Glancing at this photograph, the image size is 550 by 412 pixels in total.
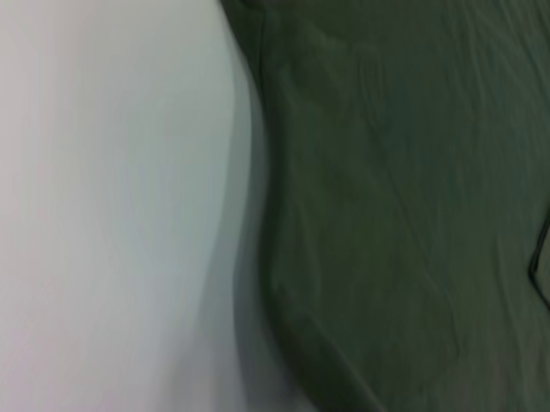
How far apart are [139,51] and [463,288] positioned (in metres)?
0.23

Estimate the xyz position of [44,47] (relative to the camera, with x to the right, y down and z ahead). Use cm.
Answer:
(-7.7, -5.5, 18.2)

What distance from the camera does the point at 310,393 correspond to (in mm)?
218

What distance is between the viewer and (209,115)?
0.733 feet

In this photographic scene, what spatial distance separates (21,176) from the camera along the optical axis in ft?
0.54

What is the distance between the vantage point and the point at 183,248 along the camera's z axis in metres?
0.20

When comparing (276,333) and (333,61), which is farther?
(333,61)

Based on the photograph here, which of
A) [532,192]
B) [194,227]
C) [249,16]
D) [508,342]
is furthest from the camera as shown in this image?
[532,192]

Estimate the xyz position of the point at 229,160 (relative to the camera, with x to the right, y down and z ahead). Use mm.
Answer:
(-17, -20, 224)

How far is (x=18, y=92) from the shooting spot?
171 mm

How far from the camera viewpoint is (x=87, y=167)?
0.588 feet

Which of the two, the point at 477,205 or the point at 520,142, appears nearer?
the point at 477,205

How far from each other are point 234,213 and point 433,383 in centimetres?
14.7

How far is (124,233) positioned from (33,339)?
45 mm

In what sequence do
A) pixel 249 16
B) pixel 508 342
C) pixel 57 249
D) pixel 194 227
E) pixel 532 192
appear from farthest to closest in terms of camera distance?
1. pixel 532 192
2. pixel 508 342
3. pixel 249 16
4. pixel 194 227
5. pixel 57 249

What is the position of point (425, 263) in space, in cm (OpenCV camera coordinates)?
(9.0, 3.1, 30.2)

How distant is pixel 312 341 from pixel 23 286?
11.8cm

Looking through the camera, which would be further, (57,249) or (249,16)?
(249,16)

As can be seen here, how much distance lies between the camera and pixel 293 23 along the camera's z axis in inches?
10.92

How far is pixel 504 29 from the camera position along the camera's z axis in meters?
0.50

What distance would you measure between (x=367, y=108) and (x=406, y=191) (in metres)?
0.05

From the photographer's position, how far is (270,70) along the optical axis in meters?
0.26

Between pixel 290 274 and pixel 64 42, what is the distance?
12.6cm
